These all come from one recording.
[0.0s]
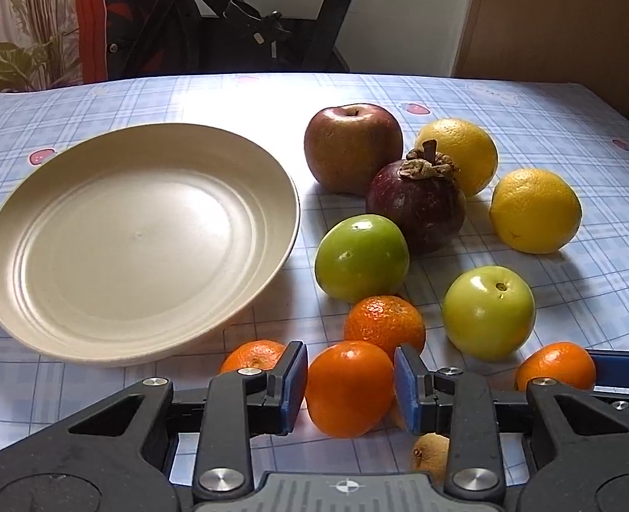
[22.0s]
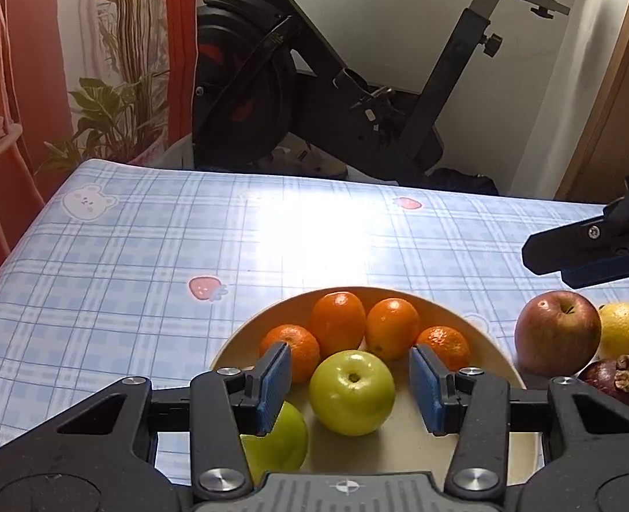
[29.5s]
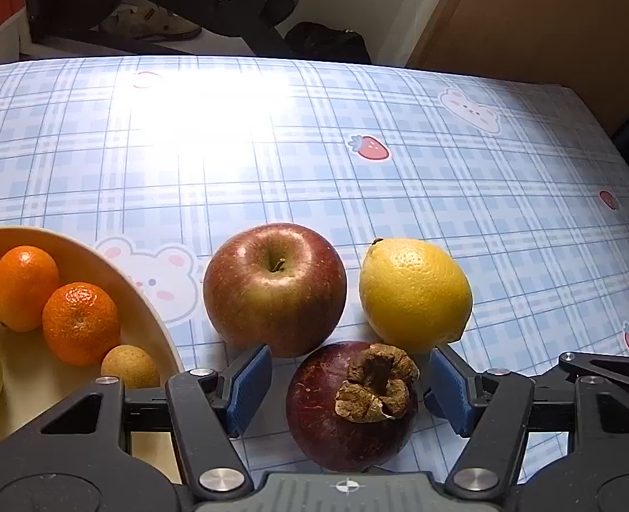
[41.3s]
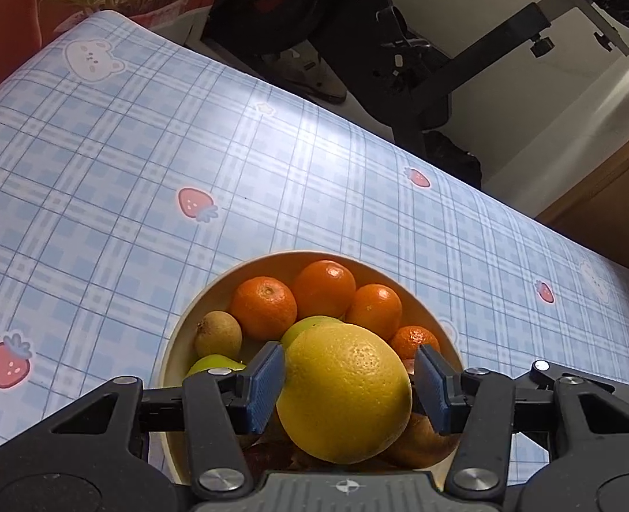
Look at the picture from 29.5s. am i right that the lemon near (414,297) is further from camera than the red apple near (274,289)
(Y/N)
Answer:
Y
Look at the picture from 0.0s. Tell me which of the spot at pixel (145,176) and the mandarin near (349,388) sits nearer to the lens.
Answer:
mandarin near (349,388)
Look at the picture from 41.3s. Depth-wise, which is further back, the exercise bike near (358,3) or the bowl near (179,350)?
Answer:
exercise bike
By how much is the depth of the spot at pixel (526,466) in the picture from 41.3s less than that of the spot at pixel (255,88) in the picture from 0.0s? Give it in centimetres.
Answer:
15.1
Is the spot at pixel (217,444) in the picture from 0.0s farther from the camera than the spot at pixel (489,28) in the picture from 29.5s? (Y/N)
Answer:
N
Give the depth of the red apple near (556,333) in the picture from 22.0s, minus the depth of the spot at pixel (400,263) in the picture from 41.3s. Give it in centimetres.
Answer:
-6.9
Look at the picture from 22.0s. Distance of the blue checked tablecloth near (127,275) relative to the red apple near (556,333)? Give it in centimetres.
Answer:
30.6
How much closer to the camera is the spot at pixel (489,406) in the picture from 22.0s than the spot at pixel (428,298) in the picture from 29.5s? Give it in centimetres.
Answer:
11.3
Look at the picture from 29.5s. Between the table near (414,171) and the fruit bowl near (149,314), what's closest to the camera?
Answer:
fruit bowl
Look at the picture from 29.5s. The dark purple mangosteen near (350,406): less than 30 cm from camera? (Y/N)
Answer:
Y
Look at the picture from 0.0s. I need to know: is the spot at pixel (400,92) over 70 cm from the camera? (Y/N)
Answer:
N
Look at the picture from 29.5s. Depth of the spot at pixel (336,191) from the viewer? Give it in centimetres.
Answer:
27.2
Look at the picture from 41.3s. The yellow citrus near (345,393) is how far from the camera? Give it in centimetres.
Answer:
13.5
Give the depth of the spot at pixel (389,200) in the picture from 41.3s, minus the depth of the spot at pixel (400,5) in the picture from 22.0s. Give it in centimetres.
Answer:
-69.8
